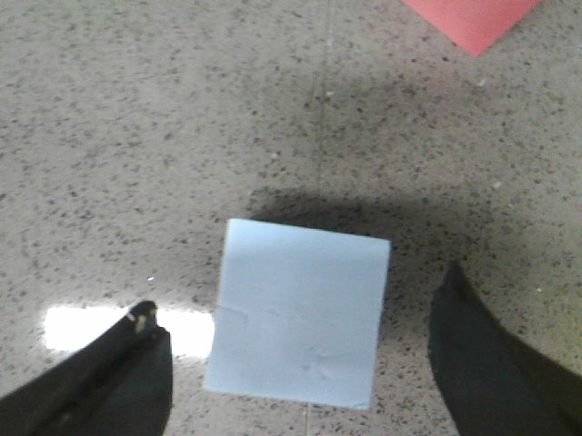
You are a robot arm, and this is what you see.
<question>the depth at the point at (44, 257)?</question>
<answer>21.2 centimeters.</answer>
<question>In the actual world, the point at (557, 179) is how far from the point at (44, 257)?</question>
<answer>25.1 centimeters.</answer>
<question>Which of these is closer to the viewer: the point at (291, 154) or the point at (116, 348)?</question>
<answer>The point at (116, 348).</answer>
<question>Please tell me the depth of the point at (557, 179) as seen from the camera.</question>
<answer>22.5 centimeters.</answer>
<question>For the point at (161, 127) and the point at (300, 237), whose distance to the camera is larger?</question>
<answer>The point at (161, 127).</answer>
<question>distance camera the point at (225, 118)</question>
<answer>22.2 centimeters.</answer>
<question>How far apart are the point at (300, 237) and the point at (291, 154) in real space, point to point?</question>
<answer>6.9 centimeters.</answer>
